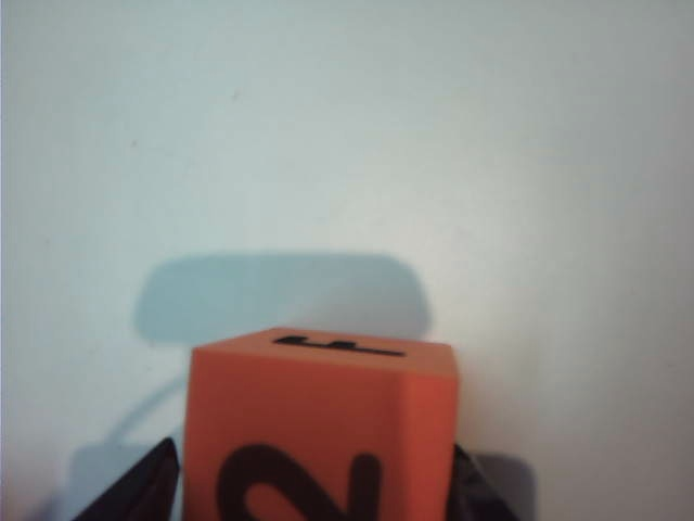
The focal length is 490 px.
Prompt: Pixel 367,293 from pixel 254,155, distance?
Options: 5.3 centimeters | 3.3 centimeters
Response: 5.3 centimeters

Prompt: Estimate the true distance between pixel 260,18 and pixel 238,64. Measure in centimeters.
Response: 1.5 centimeters.

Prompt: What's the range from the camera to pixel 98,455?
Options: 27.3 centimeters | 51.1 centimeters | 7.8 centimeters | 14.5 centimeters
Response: 14.5 centimeters

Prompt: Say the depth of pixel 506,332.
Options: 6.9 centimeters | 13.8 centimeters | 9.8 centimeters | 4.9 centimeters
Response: 13.8 centimeters

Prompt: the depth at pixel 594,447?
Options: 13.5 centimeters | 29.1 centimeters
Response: 13.5 centimeters

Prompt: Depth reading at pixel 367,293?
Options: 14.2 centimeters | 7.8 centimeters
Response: 14.2 centimeters

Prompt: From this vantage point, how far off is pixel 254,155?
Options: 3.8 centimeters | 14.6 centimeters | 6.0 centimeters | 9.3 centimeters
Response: 14.6 centimeters

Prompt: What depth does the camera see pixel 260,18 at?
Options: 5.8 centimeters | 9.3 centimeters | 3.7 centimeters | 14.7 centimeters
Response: 14.7 centimeters

